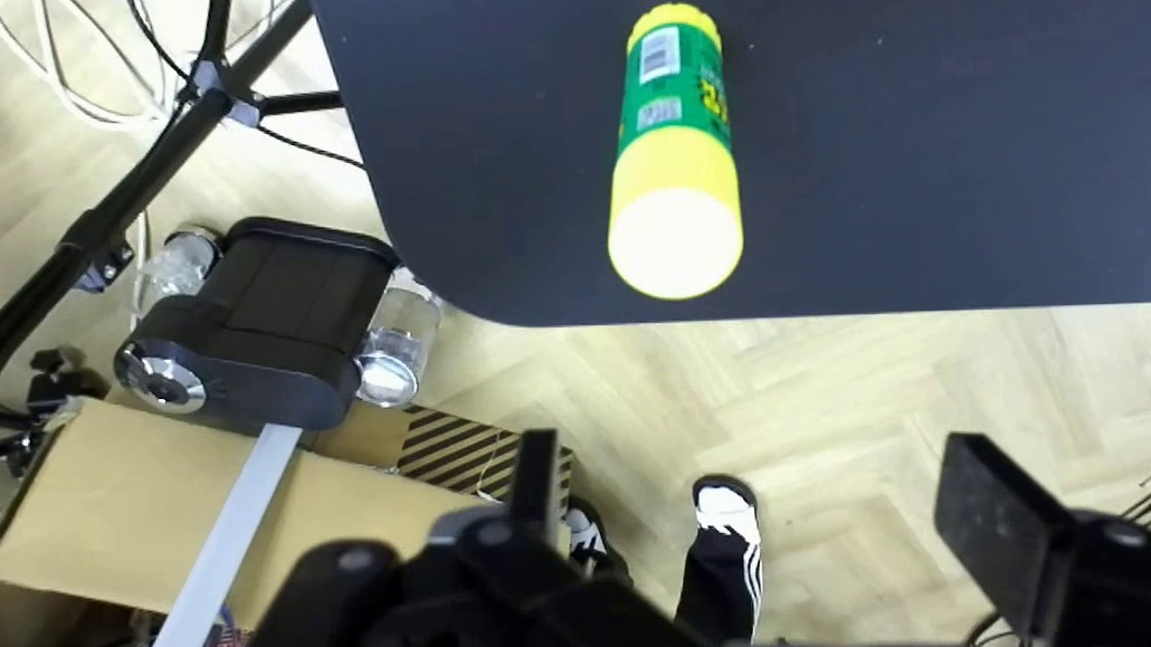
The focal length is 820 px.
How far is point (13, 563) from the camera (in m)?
1.044
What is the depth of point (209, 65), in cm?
63.3
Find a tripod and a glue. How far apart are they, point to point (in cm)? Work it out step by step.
Tripod: at (53, 283), depth: about 47.0 cm
Glue: at (673, 138), depth: about 19.9 cm
Gap in the image plane: about 33.2 cm
Depth gap = 47.0 - 19.9 = 27.1 cm
Total distance = sqrt(gap in the image plane^2 + depth gap^2) = sqrt(33.2^2 + 27.1^2) = 42.9 cm
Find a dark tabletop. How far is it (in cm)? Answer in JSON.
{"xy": [945, 171], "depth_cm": 29.3}
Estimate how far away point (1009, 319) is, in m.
1.273
